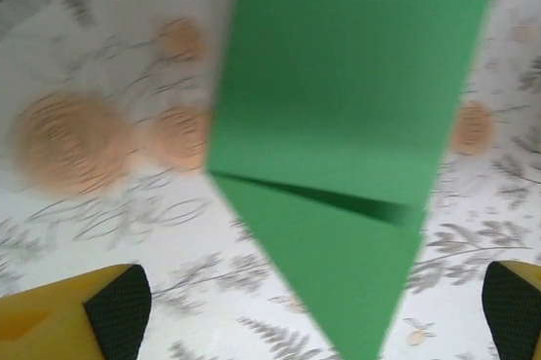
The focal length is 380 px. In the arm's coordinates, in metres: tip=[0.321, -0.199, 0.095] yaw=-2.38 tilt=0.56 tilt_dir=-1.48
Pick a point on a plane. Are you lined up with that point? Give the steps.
Plane: at (334, 102)
Going straight down, the gripper lands at: (251, 218)
Error right in the image ≈ 0.031 m
Error up in the image ≈ 0.048 m
Image right, in the arm's axes = (cos(yaw), sin(yaw)) = (cos(-2.38), sin(-2.38)) = (-0.724, -0.690)
Image up, in the arm's axes = (-sin(yaw), cos(yaw)) = (0.690, -0.724)
Move = error right · image right + error up · image up = 0.031 · (-0.724, -0.690) + 0.048 · (0.690, -0.724) = (0.011, -0.056) m
Goal = tip + move = (0.321, -0.199) + (0.011, -0.056) = (0.332, -0.255) m
Distance to move = √(0.011² + (-0.056)²) = 0.057 m
Lined up (within 0.02 m)? 0.057 ≥ 0.02, so no
